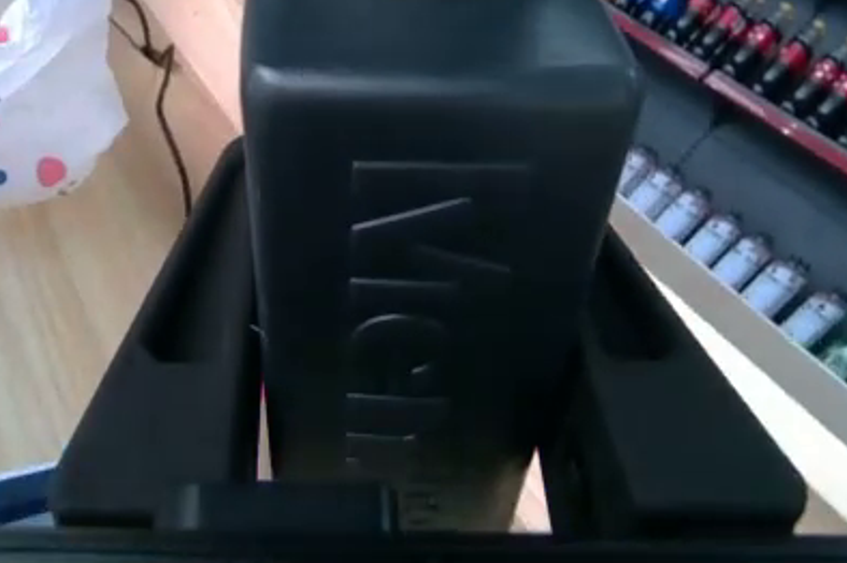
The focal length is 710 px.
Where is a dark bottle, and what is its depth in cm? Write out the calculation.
Pixel: (446, 80)
Edges: (246, 161), (622, 161)
Apparent size = 622 − 246 = 376 px
True size ≈ 3.5 cm
Depth = focal length × true size ÷ apparent size = 710 × 3.5 ÷ 376 = 6.6 cm
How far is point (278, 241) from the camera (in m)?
0.070
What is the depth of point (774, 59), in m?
1.581
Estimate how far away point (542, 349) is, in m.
0.078
